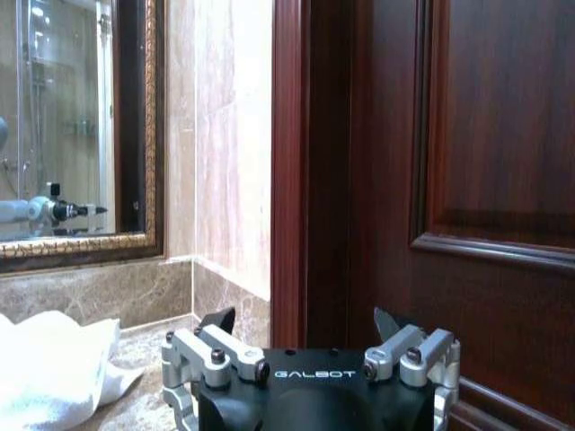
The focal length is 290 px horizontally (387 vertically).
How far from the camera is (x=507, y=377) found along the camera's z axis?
1.058ft

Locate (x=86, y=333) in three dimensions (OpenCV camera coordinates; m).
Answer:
(-0.305, 0.130, 0.441)

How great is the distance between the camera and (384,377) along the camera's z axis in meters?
0.125

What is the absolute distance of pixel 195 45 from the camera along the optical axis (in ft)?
2.515

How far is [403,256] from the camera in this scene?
1.372 feet

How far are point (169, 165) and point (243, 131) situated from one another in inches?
9.83

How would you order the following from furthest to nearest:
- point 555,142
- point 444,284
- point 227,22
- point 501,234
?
point 227,22
point 444,284
point 501,234
point 555,142

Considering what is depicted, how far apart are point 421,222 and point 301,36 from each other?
10.58 inches

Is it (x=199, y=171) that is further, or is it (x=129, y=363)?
(x=199, y=171)

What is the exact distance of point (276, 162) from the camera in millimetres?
471

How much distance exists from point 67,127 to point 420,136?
4.756 feet

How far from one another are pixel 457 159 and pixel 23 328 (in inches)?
24.34

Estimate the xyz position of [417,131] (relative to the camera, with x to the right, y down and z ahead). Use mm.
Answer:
(181, -93, 404)

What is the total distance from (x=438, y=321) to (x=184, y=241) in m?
0.608

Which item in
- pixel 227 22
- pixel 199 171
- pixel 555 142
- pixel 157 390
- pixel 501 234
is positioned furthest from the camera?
pixel 199 171

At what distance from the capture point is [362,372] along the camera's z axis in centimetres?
12.7

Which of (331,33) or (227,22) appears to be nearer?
(331,33)

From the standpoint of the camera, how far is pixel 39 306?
1.886 feet

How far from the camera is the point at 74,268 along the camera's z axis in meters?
0.610

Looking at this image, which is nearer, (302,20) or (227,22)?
(302,20)

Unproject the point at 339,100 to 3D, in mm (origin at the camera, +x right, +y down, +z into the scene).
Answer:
(85, -148, 479)

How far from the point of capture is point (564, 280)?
286 mm

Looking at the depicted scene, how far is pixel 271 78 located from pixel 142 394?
438 mm
